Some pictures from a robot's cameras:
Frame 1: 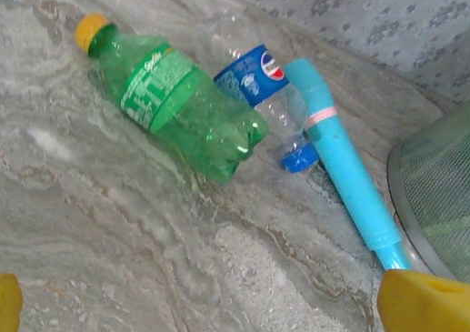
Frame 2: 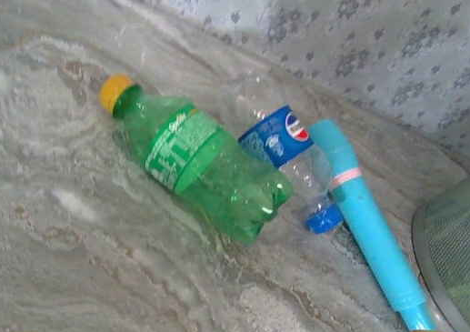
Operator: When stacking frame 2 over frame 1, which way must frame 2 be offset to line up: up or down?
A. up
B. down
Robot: A.
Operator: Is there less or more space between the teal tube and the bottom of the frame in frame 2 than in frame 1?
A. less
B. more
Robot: A.
